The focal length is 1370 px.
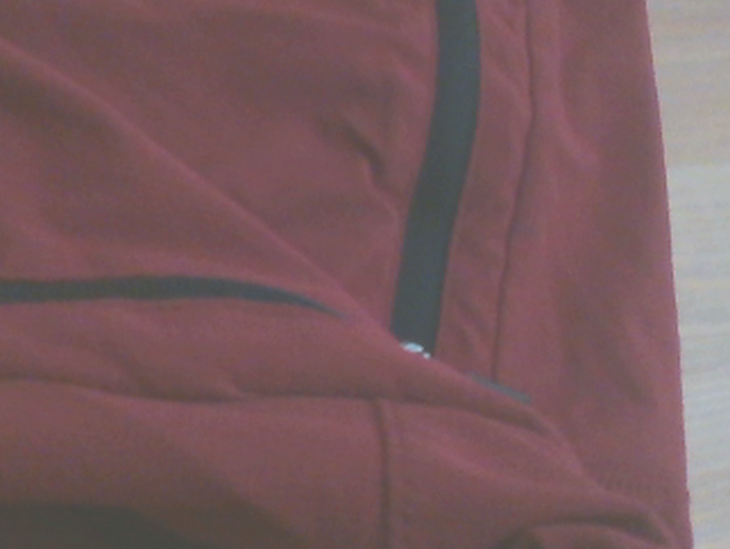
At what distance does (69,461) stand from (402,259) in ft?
0.269

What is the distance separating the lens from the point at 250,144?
0.868 feet

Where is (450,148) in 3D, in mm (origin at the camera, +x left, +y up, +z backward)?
(-17, 26, -279)

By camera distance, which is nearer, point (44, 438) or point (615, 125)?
point (44, 438)

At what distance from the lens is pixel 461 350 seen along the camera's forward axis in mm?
270

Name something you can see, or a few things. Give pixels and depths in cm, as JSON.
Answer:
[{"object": "shorts", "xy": [107, 89], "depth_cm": 25.3}]

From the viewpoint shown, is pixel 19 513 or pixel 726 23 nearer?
pixel 19 513

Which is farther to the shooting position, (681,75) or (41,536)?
(681,75)

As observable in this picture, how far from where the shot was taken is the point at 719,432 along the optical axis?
0.297 metres

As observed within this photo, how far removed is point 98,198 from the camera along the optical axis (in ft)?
0.794

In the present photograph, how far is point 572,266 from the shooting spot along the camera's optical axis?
0.286 metres

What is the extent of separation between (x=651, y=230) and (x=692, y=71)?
47 millimetres

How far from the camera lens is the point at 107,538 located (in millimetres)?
231

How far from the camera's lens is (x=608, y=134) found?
0.978 feet

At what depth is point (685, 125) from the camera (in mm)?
314

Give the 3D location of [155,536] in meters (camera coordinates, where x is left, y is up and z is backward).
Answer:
(0.035, -0.044, -0.232)

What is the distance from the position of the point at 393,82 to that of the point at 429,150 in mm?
16

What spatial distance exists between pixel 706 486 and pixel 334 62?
0.388 feet
